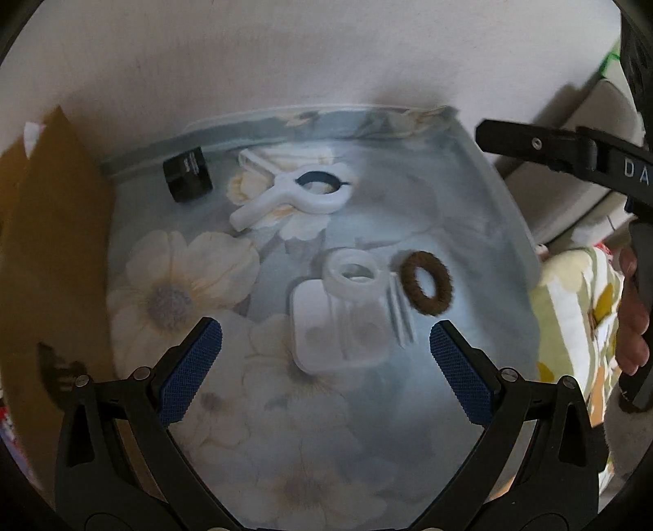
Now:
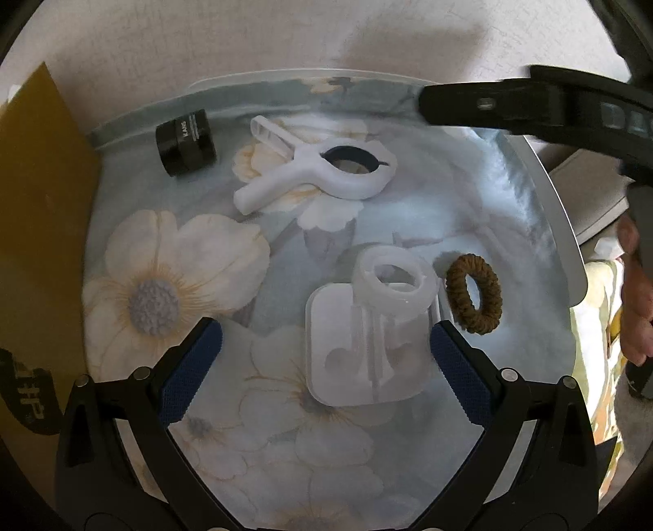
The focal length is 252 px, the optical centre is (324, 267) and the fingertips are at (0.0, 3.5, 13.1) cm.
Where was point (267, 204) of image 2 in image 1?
[256, 221]
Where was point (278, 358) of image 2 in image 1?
[270, 339]
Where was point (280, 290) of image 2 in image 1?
[269, 287]
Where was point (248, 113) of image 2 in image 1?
[236, 147]
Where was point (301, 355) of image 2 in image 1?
[288, 335]
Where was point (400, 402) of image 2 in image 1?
[368, 371]
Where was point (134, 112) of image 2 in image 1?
[141, 148]
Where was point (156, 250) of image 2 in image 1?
[170, 262]
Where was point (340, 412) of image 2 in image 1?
[321, 381]
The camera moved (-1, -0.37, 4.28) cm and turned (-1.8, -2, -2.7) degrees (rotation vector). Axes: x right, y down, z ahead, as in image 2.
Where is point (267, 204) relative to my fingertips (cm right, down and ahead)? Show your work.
Same point in image 1: (256, 221)
Lens distortion: small
Without the rotation = (256, 221) rotated by (1.8, 2, 2.7) degrees = (267, 210)
Shift in y = 210 - 204 = 6 px, too small to triangulate
Estimated depth ~ 14.5 cm
Right of the camera ~ -3.4 cm
Down from the camera ~ -3.8 cm
From the fingertips = (right, down, depth) - fingertips = (-3.4, -3.8, 14.5) - (0.0, 3.5, 13.1) = (-3.4, -7.3, 1.4) cm
Between the fingers? no
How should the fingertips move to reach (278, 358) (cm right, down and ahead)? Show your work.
Same point in image 1: (270, 339)
Lens distortion: too large to triangulate
Estimated depth ~ 11.8 cm
Right of the camera ~ -2.3 cm
Down from the camera ~ 4.5 cm
From the fingertips = (right, down, depth) - fingertips = (-2.3, 4.5, 11.8) - (0.0, 3.5, 13.1) = (-2.3, 1.0, -1.3) cm
Between the fingers? maybe
